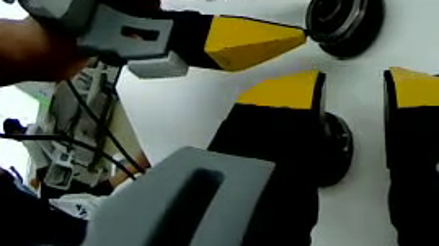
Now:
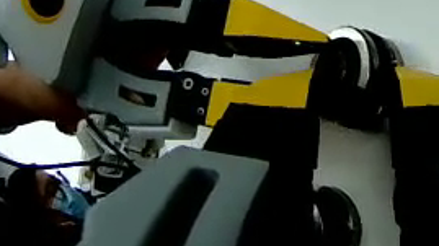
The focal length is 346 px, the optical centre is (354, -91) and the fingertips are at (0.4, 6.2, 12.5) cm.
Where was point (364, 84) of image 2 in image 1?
[354, 25]
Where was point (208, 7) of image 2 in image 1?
out of view
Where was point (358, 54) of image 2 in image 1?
out of view
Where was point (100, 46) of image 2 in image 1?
out of view
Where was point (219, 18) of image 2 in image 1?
out of view
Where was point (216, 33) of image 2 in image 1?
out of view
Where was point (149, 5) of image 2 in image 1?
out of view
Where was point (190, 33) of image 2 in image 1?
out of view
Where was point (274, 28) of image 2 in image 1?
out of view
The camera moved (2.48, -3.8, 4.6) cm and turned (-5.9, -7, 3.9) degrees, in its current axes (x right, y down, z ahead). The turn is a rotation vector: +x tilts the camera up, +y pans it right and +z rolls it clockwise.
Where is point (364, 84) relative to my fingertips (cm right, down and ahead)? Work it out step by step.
In image 1: (354, 25)
Lens distortion: too large to triangulate
Depth ≈ 12.1 cm
Right of the camera ≈ 0.4 cm
Down from the camera ≈ 6.8 cm
From the fingertips = (right, down, depth) − fingertips = (0.4, 6.8, 12.1) − (0.4, 6.2, 12.5) = (0.0, 0.6, -0.4) cm
If I closed now, would that point be between the fingertips? yes
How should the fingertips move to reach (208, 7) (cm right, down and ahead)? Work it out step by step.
In image 1: out of view, so can't triangulate
Depth ≈ 14.6 cm
Right of the camera ≈ -6.8 cm
Down from the camera ≈ 4.6 cm
From the fingertips = (right, down, depth) − fingertips = (-6.8, 4.6, 14.6) − (0.4, 6.2, 12.5) = (-7.2, -1.6, 2.1) cm
If I closed now, would that point be between the fingertips? no
